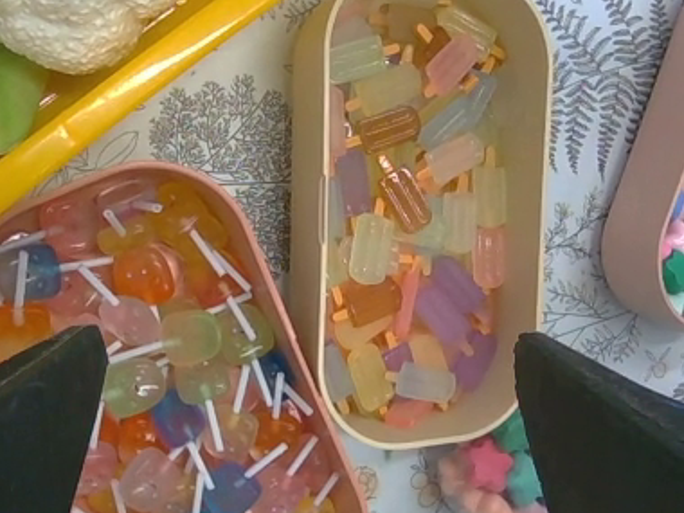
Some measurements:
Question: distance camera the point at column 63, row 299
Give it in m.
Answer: 0.246 m

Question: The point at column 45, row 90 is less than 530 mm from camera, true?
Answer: yes

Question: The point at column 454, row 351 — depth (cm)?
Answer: 31.3 cm

